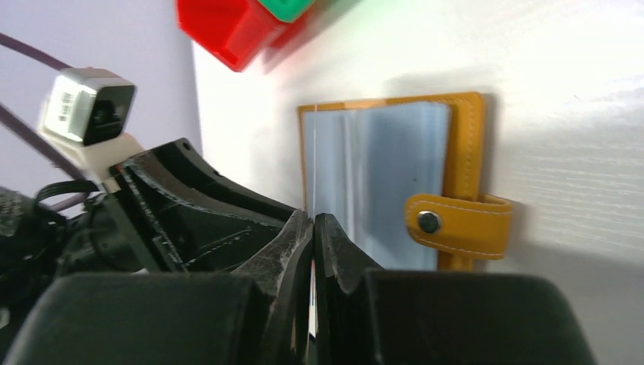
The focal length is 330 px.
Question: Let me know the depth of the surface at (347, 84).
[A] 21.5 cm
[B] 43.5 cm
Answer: [A] 21.5 cm

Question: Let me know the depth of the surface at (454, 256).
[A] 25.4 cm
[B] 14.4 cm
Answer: [B] 14.4 cm

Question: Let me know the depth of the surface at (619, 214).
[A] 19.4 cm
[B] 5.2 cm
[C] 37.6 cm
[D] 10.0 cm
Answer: [D] 10.0 cm

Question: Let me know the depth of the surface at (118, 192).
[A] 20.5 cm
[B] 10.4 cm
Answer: [A] 20.5 cm

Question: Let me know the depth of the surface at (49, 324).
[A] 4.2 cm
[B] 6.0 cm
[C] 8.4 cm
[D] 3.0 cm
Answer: [D] 3.0 cm

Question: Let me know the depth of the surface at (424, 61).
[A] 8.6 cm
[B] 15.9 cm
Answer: [B] 15.9 cm

